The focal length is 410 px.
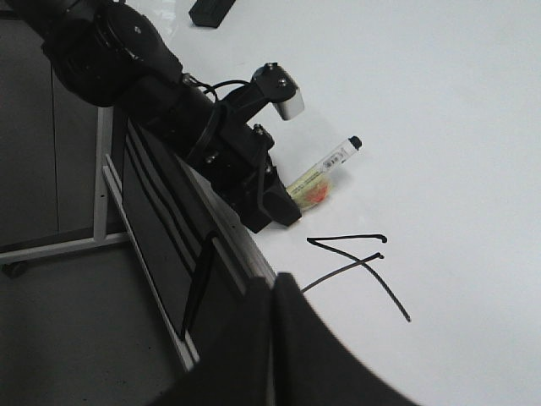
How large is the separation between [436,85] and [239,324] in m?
0.429

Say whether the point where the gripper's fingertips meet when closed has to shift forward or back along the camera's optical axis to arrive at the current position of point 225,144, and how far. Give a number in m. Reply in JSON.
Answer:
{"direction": "forward", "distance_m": 0.222}

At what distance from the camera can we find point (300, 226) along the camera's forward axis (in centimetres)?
43.4

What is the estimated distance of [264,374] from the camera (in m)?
0.068

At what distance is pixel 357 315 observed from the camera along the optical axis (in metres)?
0.373

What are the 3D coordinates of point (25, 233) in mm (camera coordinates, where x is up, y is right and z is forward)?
(-116, -725, 1219)

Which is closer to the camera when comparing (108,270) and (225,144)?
(225,144)

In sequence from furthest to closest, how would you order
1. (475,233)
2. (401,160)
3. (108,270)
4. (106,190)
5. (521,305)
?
(108,270) → (106,190) → (401,160) → (475,233) → (521,305)

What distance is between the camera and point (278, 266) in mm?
424

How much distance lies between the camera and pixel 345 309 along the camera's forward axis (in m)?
0.379

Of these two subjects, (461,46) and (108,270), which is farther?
(108,270)

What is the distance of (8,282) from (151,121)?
1.248 m

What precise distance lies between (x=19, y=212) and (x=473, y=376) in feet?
3.958

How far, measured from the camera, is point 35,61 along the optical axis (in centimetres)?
90.2

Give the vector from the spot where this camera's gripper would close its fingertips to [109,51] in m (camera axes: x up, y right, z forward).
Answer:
(0.128, -0.112, 0.165)

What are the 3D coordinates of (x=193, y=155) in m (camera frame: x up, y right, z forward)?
(0.032, -0.066, 0.340)

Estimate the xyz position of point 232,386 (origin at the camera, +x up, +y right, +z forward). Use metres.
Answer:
(-0.030, -0.006, 0.064)

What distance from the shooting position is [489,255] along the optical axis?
354 millimetres

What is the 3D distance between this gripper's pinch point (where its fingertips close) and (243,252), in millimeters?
329

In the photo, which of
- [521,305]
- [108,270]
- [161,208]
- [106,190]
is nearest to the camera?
[521,305]

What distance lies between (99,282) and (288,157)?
3.377ft

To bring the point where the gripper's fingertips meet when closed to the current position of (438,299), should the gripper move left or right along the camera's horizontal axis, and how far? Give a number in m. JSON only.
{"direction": "right", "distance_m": 0.139}

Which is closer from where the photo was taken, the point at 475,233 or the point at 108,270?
the point at 475,233

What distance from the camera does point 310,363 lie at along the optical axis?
0.233 feet

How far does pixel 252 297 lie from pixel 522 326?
310 mm

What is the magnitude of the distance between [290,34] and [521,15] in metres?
0.275

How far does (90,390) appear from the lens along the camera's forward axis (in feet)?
3.582
